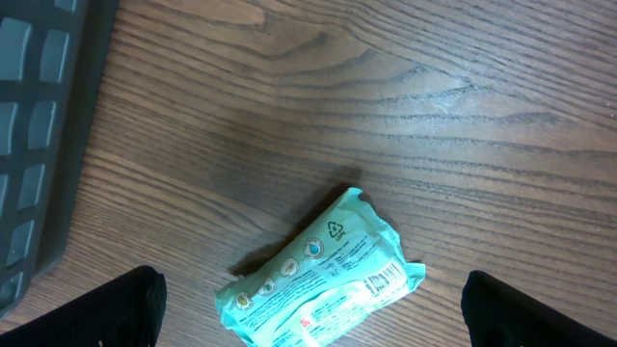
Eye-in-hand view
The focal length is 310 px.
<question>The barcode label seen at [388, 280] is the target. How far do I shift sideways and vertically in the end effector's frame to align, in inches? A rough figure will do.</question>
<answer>2 right, 3 down</answer>
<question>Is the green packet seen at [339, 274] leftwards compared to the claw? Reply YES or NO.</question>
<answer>NO.</answer>
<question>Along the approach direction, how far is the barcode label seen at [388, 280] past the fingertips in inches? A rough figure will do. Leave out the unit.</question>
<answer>3</answer>
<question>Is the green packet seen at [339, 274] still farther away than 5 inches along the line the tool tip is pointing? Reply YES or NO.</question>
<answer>NO.</answer>
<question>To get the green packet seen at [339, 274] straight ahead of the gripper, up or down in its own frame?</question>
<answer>down</answer>
